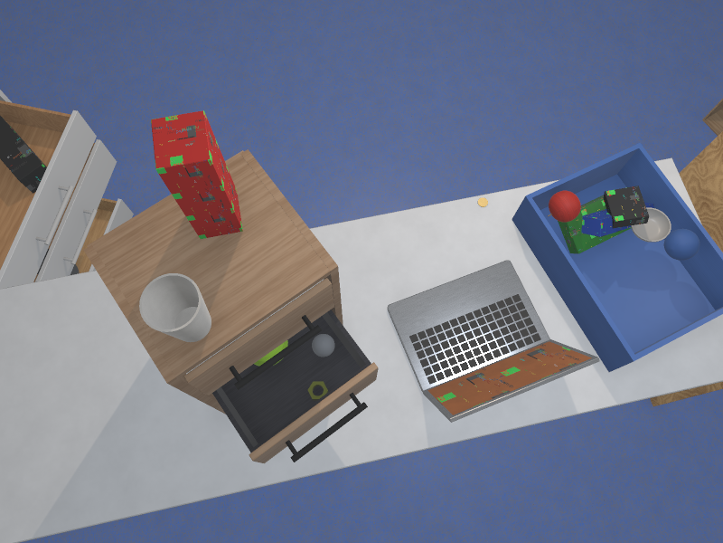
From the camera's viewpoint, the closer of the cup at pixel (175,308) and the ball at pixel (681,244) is the cup.
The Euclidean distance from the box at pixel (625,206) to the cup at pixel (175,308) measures 95 cm.
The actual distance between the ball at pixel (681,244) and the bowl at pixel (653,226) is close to 9 cm.
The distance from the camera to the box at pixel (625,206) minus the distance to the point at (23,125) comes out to -38 cm.
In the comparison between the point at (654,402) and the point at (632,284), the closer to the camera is the point at (632,284).
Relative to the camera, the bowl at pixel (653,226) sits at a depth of 130 cm.
